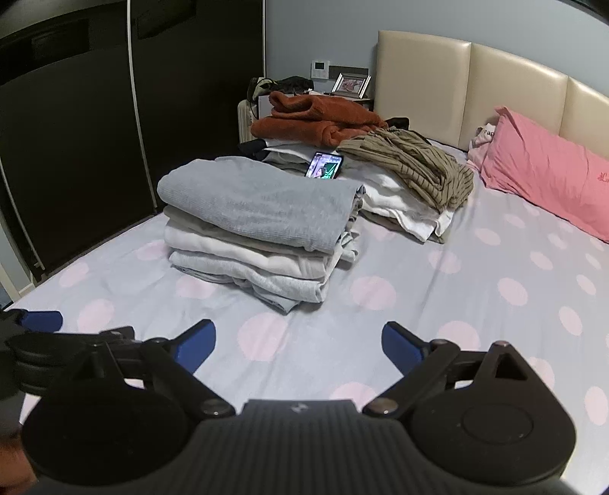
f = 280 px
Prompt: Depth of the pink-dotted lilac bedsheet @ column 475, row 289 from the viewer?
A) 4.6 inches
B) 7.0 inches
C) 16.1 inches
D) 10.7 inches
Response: C

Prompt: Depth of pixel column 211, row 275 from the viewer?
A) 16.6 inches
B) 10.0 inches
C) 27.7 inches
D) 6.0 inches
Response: A

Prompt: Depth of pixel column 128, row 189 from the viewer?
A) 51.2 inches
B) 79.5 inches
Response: A

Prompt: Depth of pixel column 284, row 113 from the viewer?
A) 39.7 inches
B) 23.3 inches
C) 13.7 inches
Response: B

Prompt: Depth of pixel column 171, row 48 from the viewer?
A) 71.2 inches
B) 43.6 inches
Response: B

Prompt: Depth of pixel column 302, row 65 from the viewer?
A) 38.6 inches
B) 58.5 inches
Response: B

